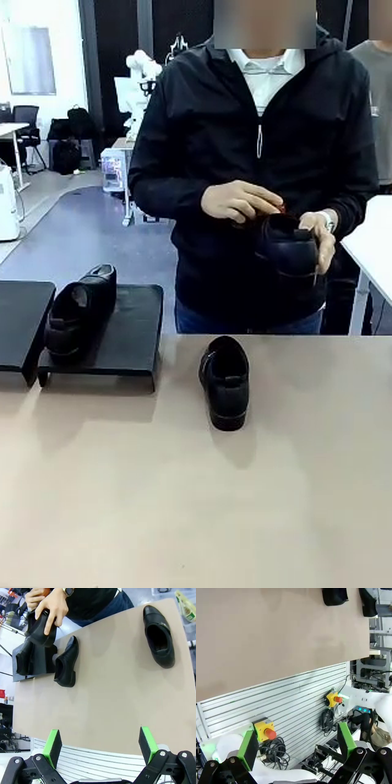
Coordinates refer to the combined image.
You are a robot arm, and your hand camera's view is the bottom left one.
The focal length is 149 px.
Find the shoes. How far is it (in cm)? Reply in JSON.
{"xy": [67, 661], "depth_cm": 64.1}
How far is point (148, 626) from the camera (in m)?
0.41
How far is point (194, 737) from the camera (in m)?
0.37
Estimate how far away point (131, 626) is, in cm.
56.9
